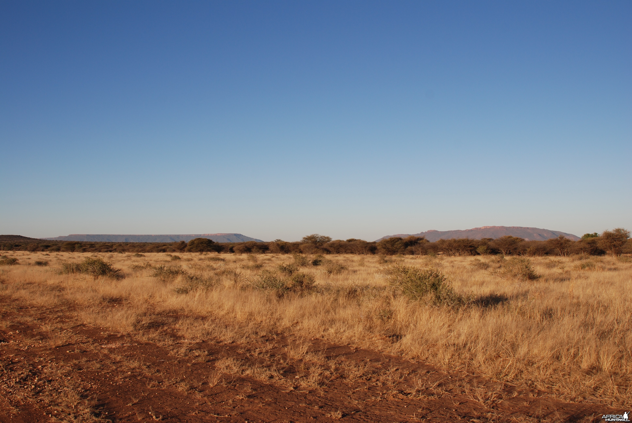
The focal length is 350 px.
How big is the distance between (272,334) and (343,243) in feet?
175

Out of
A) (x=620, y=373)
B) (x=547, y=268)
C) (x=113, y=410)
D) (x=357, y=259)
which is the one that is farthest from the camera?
(x=357, y=259)

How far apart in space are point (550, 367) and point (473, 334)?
129cm

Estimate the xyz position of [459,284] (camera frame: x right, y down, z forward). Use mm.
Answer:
(5429, 2781, 13258)

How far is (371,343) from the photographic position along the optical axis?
629cm

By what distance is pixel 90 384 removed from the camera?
14.8ft

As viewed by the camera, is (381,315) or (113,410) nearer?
(113,410)

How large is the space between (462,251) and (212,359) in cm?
4500

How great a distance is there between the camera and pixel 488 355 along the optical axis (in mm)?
5297

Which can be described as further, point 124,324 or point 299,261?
point 299,261

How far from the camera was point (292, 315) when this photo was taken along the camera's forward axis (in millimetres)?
8070

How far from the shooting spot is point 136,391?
4344 mm

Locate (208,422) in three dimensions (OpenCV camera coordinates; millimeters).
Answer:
(-1110, 2178, 3617)

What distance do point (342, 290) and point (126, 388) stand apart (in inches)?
275

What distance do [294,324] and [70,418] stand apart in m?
4.63

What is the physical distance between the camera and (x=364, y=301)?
8.79m

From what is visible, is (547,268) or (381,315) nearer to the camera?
(381,315)

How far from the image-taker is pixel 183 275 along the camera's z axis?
14906 millimetres

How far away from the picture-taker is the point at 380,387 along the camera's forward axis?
177 inches

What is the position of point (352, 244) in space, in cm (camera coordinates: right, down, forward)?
(607, 552, 5872)

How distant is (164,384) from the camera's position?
4559mm

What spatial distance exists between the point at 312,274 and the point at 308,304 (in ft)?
22.7

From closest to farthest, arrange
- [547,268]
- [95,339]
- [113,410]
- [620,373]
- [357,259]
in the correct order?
1. [113,410]
2. [620,373]
3. [95,339]
4. [547,268]
5. [357,259]
